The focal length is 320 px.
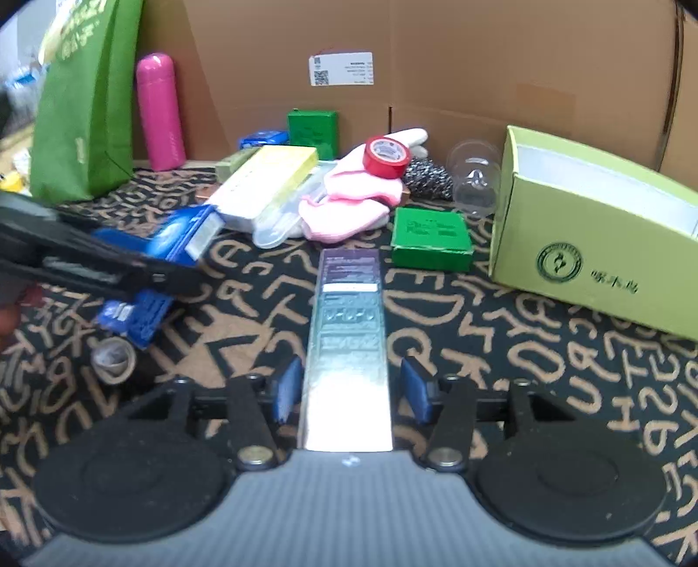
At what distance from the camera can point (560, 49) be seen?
0.20m

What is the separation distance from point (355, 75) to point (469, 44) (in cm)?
13.1

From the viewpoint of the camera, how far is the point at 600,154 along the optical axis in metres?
0.24

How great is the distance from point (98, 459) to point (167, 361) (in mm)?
131

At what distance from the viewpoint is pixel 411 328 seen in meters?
0.18

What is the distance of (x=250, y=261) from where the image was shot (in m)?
0.23

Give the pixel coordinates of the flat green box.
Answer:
[429, 237]

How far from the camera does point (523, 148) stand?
0.28 meters

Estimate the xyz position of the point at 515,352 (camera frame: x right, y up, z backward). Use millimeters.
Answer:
(91, -35, -168)

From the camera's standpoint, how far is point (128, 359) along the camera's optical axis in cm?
14.4

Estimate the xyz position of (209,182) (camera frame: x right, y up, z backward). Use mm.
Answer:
(-185, 137, -368)

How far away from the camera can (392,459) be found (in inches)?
2.38

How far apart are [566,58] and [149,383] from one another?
1.373 feet

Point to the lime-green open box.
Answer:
(588, 244)

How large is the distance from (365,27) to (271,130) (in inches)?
7.36

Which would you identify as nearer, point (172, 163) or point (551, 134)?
point (551, 134)

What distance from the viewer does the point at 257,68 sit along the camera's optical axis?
0.34 meters

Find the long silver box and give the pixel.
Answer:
(346,349)

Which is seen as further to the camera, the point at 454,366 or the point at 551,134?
the point at 551,134

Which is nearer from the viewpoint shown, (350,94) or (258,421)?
(258,421)
